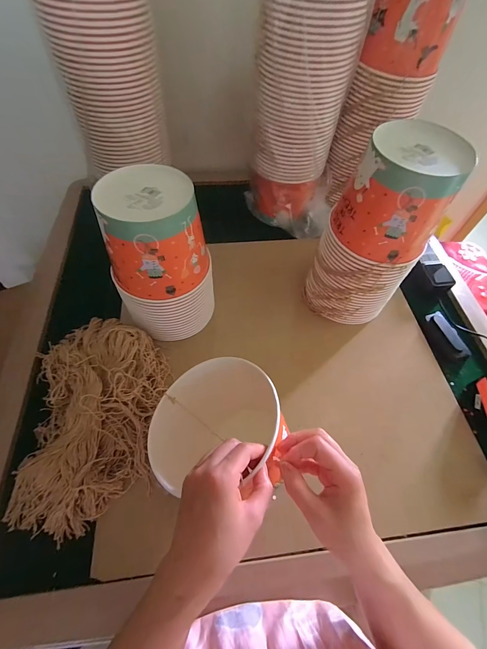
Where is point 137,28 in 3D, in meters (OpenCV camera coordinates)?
(-0.155, -0.434, 0.432)

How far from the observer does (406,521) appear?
16.69 inches

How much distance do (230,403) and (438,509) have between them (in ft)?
1.134

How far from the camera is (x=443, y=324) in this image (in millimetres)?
580

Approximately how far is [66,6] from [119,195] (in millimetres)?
254

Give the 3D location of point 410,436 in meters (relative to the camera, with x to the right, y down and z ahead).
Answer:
(0.275, 0.185, 0.483)

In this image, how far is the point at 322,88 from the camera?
0.487 m

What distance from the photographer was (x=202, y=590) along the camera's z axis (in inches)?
8.88

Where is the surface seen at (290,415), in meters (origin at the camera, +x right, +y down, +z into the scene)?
(0.078, 0.154, 0.494)

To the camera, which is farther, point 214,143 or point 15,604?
point 214,143

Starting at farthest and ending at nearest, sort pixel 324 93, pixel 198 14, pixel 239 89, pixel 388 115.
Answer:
1. pixel 239 89
2. pixel 198 14
3. pixel 388 115
4. pixel 324 93

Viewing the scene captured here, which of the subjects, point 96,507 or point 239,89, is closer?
point 96,507

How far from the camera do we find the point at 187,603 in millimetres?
225

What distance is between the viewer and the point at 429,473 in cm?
45.6

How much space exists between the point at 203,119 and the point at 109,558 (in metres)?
0.962

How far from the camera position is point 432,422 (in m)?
0.493

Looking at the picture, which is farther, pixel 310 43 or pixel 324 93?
pixel 324 93

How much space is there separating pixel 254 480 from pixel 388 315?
47.1cm

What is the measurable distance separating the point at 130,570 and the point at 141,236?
0.440m

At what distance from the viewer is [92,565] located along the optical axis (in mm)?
380

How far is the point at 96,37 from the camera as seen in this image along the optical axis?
0.416 meters

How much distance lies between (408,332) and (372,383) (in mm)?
152

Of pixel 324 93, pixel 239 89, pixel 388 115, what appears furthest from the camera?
pixel 239 89
